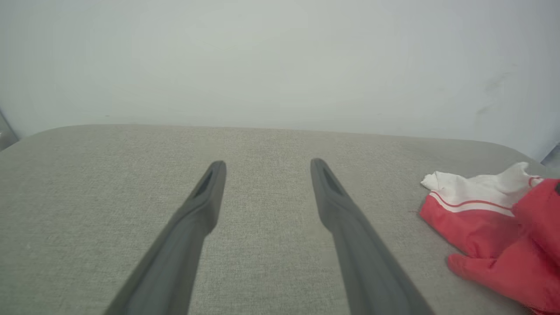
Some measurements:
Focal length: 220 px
I want to know how far the shirt located at (494, 236) is from the camera. (Unit: cm)
21.9 cm
Which is the more distant of pixel (263, 276) and pixel (243, 230)?
Pixel (243, 230)
From where this photo was taken, how far away is pixel (46, 127) (cm)?
55.7 cm
How far into the scene is pixel (264, 79), counting from the camera (cm)?
54.4 cm
Distance of pixel (274, 181) from the lens (cm)?
29.3 cm
From where this photo was taken, how far away is pixel (268, 155) (cm)?
34.4 cm
Tell me how far it is between pixel (263, 276) and the shirt located at (494, 236). (Unit: cm)
24.9 cm
